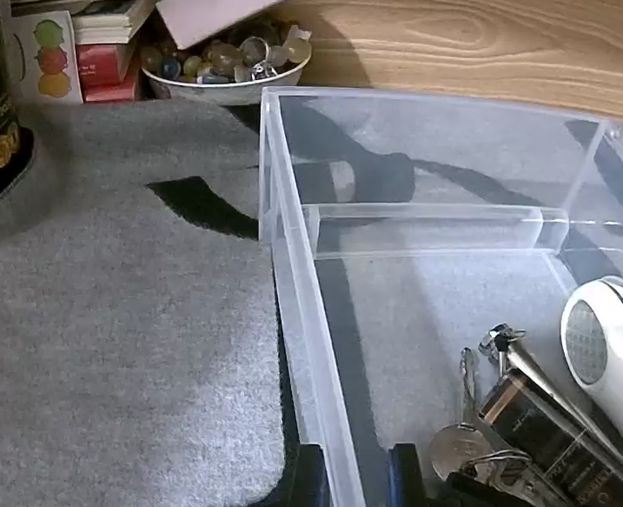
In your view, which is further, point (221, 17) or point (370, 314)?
point (221, 17)

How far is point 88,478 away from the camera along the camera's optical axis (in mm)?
155

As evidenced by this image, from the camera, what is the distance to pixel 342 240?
0.24 metres

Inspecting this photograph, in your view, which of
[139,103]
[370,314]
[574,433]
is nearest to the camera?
[574,433]

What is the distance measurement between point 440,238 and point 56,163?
20.0cm

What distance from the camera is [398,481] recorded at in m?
0.10

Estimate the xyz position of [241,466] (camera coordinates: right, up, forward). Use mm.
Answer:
(-24, -69, 164)

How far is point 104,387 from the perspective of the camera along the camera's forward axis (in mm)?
182

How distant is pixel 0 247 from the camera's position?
0.22 meters

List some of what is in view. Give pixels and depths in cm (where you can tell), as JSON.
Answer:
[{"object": "clear bin", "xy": [476, 280]}, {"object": "grey mat", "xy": [82, 374], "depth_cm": 18.5}]

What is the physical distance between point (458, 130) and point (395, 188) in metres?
0.04

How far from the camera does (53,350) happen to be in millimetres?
193

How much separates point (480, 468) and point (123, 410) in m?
0.12

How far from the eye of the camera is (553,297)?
0.23 meters

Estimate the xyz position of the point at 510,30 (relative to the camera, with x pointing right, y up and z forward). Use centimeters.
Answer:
(15.5, 18.6, 38.5)

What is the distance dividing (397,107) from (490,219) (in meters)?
0.08

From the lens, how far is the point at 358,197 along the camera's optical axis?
0.23 metres

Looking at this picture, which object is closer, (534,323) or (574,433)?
(574,433)
